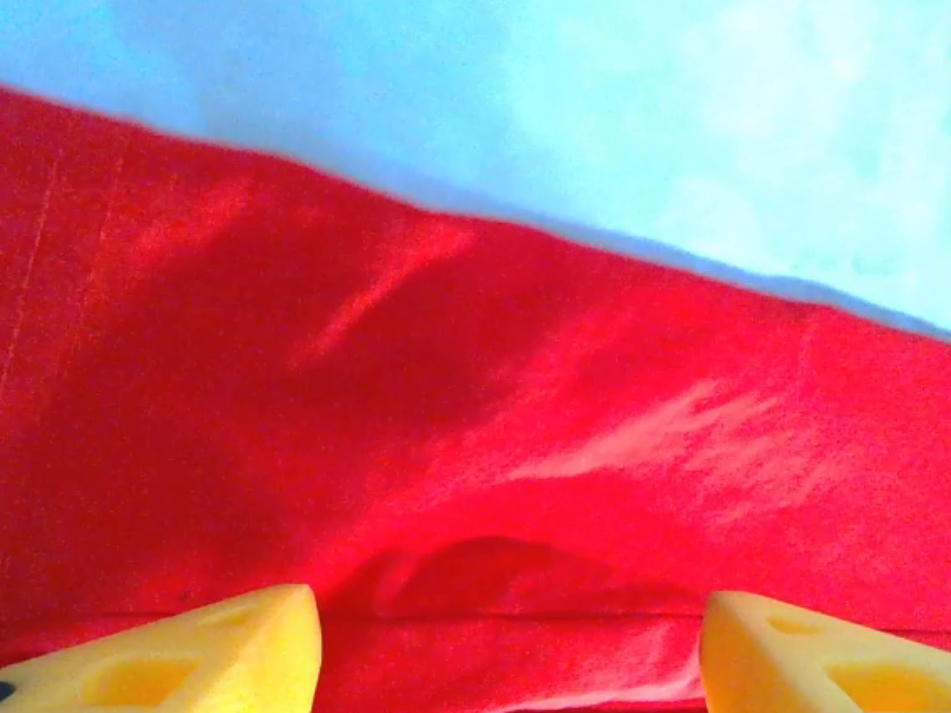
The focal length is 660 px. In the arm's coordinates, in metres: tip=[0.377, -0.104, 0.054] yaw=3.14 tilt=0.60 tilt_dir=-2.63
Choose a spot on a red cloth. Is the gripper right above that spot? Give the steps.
Red cloth: at (513, 439)
Where the gripper would land: (413, 535)
Gap right in the picture ≈ 0.019 m
Gap up in the picture ≈ 0.017 m
Picture right, in the arm's axes = (cos(yaw), sin(yaw)) = (cos(3.14), sin(3.14)) = (-1.000, 0.002)
Picture up, in the arm's axes = (-sin(yaw), cos(yaw)) = (-0.002, -1.000)
Move = gap right × picture right + gap up × picture up = 0.019 × (-1.000, 0.002) + 0.017 × (-0.002, -1.000) = (-0.019, -0.017) m
Goal = tip + move = (0.377, -0.104) + (-0.019, -0.017) = (0.358, -0.121) m
Length of the move = √((-0.019)² + (-0.017)²) = 0.025 m
Lined up (within 0.02 m)? 0.025 ≥ 0.02, so no
